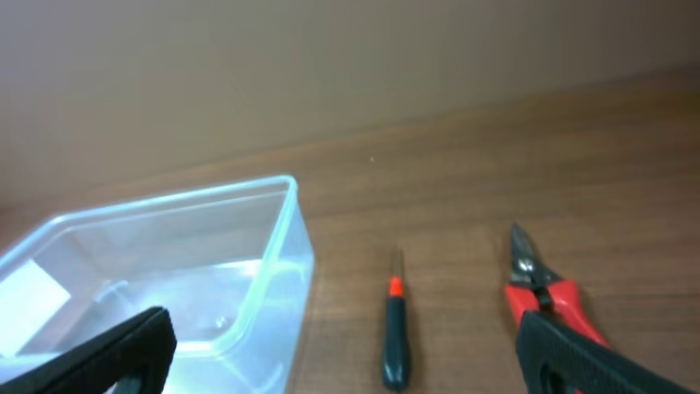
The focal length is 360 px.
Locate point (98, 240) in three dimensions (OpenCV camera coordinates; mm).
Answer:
(-292, 52, 415)

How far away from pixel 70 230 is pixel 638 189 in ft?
2.011

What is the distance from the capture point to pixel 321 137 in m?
0.652

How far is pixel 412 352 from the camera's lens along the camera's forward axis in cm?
27.0

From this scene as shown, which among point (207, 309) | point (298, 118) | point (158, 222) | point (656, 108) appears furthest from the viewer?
point (298, 118)

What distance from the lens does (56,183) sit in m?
0.769

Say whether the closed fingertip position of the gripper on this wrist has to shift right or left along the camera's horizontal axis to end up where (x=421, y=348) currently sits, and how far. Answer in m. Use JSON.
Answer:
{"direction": "right", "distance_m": 0.058}

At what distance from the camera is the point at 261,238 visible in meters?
0.392

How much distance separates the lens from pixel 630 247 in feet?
0.969

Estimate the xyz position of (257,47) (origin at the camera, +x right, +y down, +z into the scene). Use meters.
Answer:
(-0.144, -0.240, 0.572)

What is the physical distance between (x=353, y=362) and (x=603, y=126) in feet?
1.412

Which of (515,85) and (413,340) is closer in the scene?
(413,340)

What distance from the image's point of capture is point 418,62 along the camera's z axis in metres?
0.565

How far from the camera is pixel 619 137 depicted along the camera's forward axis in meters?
0.424

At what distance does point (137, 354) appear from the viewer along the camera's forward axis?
0.078 m

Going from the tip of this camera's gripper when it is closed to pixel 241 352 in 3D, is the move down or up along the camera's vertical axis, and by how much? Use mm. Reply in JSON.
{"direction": "down", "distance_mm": 62}

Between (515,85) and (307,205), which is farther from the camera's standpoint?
(515,85)

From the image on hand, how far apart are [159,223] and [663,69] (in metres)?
0.743

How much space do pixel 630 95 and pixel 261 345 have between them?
579 millimetres

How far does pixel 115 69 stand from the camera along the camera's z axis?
614 millimetres

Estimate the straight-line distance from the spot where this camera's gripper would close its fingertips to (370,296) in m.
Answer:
0.240

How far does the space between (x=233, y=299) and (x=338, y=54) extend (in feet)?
1.324

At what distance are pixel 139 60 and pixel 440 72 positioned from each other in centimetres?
50.7

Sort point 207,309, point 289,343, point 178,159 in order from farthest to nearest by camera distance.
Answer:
point 178,159 > point 207,309 > point 289,343

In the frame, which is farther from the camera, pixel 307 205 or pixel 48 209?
pixel 48 209

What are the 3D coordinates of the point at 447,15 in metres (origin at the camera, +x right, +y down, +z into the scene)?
(0.150, -0.267, 0.523)

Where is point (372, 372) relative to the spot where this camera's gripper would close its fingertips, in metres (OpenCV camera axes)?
(0.020, 0.099, 0.172)
